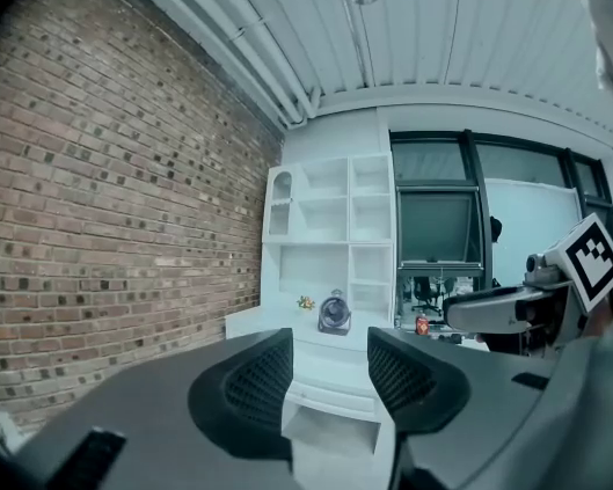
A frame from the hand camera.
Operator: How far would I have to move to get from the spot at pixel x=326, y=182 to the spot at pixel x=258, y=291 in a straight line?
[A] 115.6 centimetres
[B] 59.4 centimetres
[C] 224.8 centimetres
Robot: [A] 115.6 centimetres
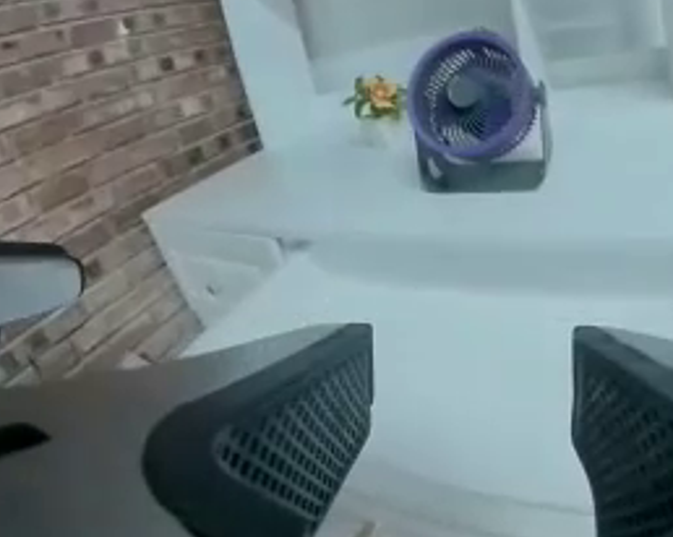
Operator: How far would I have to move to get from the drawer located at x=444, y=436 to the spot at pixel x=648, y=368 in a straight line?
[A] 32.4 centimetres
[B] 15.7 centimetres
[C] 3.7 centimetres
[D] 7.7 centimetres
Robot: [A] 32.4 centimetres
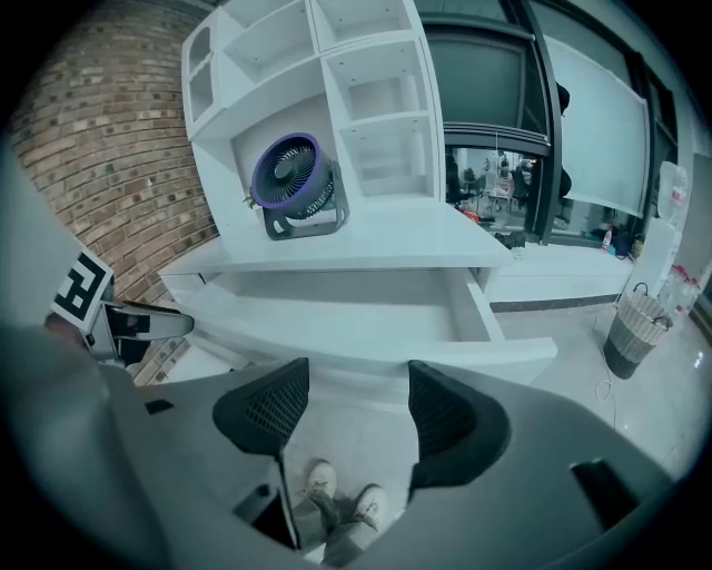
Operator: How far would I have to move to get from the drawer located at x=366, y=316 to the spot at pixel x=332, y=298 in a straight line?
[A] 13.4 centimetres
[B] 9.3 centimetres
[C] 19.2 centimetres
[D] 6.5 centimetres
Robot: [B] 9.3 centimetres
